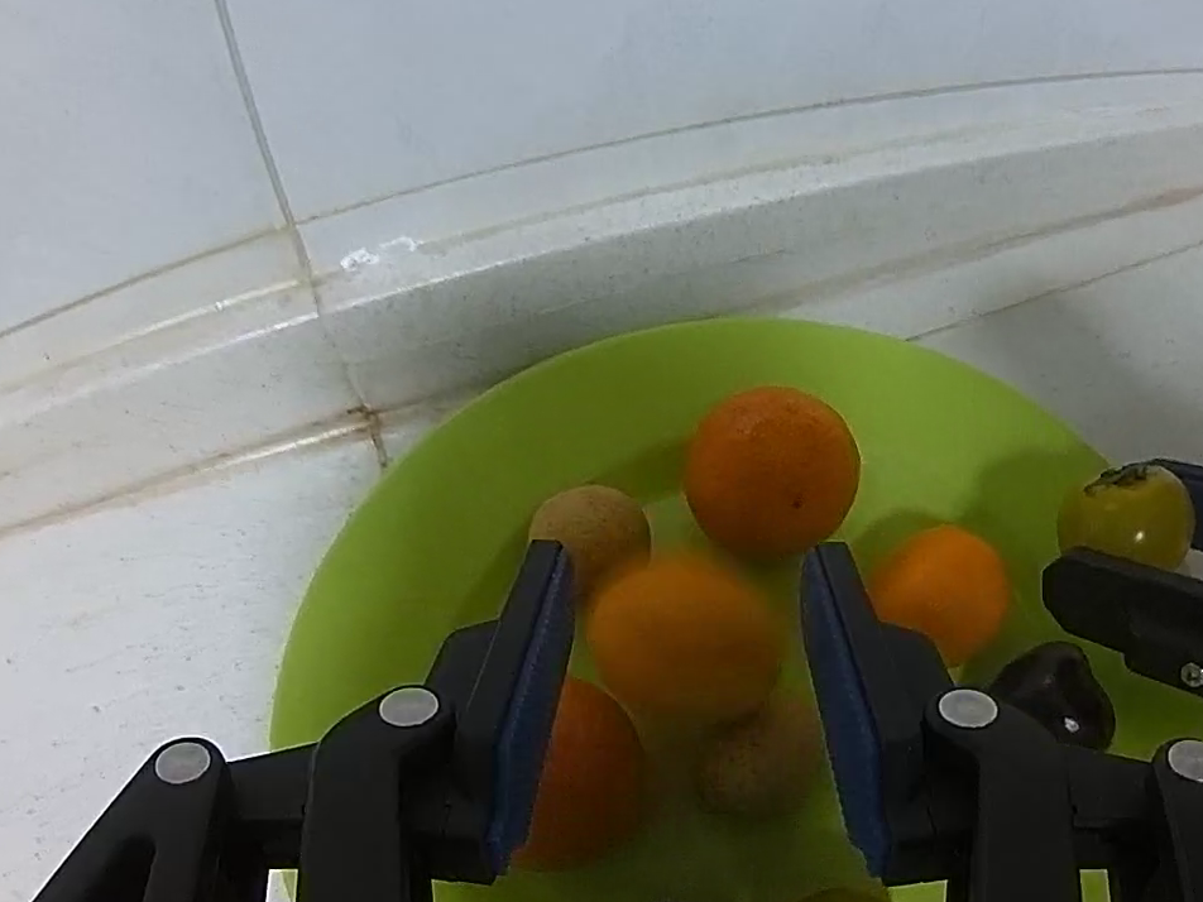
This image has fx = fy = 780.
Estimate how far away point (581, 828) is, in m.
0.12
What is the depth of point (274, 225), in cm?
17.7
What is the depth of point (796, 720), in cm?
14.0
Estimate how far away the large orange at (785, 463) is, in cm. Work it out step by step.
True span: about 4.0 cm
Edge pixels: (691, 511), (850, 431)
Span in the image = sqrt((850 - 691)^2 + (511 - 431)^2) = 178 px
Distance = focal length * true span / span in the image = 780 * 4.0 / 178 = 17.5 cm
